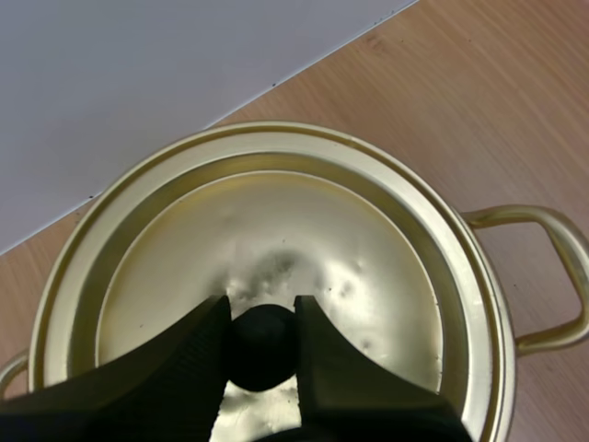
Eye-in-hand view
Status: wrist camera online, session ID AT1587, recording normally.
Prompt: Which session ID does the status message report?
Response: AT1587

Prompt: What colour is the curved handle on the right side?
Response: Gold

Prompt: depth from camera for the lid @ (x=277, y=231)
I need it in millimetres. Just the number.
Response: 142

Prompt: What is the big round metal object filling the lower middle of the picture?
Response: A pot

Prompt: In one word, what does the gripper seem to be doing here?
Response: Grasping

